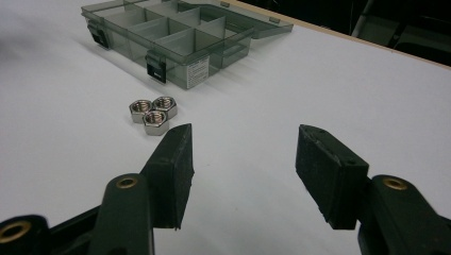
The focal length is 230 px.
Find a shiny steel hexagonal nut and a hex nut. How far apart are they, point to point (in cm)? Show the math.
Shiny steel hexagonal nut: pixel (155, 117), depth: about 20.9 cm
Hex nut: pixel (142, 105), depth: about 21.7 cm
Difference in the image plane: about 1.9 cm
Depth difference = 21.7 - 20.9 = 0.8 cm
Total distance = sqrt(difference in the image plane^2 + depth difference^2) = sqrt(1.9^2 + 0.8^2) = 2.1 cm
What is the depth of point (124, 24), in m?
0.310
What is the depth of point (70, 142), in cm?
19.1
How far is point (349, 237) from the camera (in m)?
0.152
